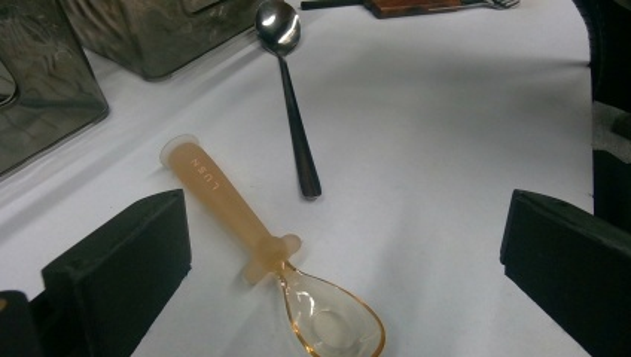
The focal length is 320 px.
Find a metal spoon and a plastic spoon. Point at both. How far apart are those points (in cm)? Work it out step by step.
Metal spoon: pixel (277, 24), depth ≈ 24.2 cm
Plastic spoon: pixel (335, 323), depth ≈ 12.9 cm
Offset across the image ≈ 17.8 cm
Depth offset = 24.2 − 12.9 = 11.3 cm
Distance = √(offset across the image² + depth offset²) = √(17.8² + 11.3²) = 21.1 cm
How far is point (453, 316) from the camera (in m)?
0.137
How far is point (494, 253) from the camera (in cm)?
15.9
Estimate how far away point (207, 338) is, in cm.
12.1
